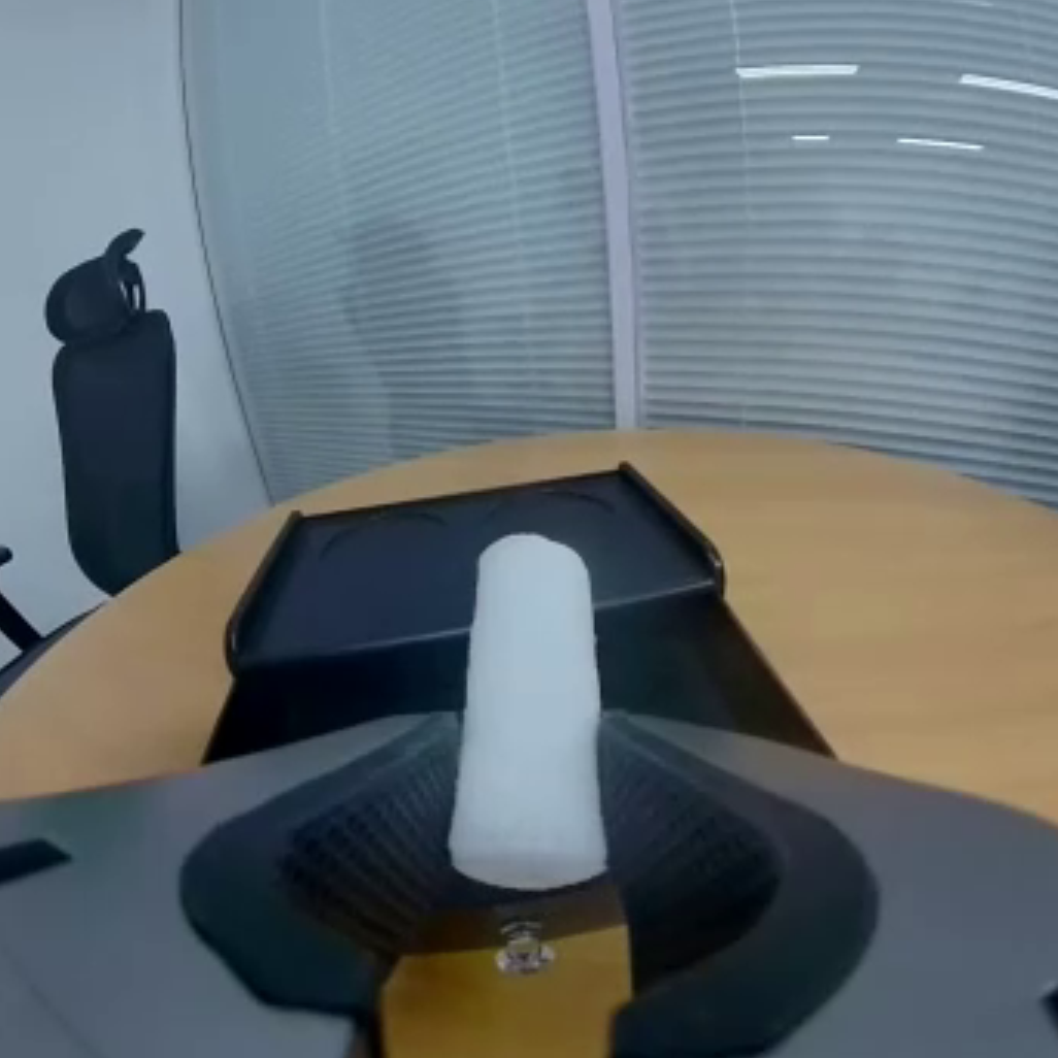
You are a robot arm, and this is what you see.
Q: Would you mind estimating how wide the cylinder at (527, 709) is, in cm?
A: 3.3 centimeters
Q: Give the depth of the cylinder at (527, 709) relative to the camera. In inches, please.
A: 4.1 inches
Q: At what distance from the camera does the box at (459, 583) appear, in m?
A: 0.226 meters
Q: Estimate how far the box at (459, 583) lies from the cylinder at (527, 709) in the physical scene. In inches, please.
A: 5.0 inches
